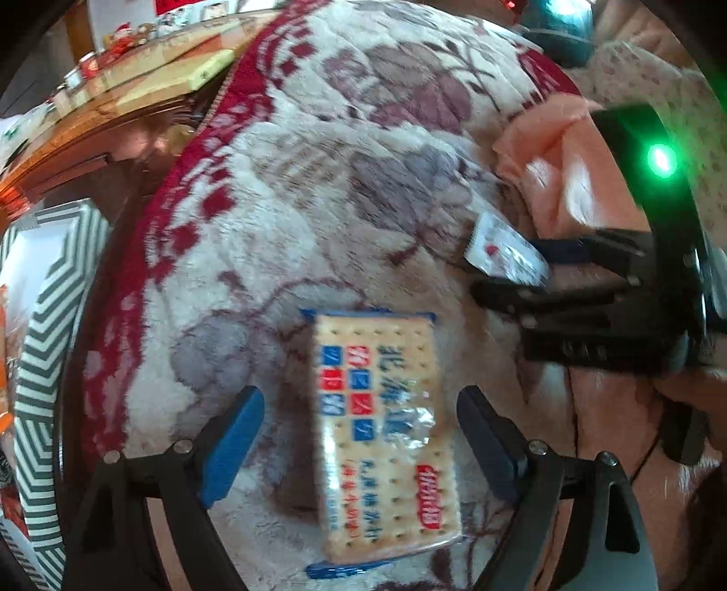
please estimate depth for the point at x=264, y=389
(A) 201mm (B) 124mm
(B)
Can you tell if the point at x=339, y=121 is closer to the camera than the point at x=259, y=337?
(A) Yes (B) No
(B)
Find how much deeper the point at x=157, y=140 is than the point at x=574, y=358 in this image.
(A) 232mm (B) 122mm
(A)
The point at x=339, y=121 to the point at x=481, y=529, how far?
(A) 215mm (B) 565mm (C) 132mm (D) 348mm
(D)
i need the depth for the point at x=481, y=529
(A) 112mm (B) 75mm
(A)
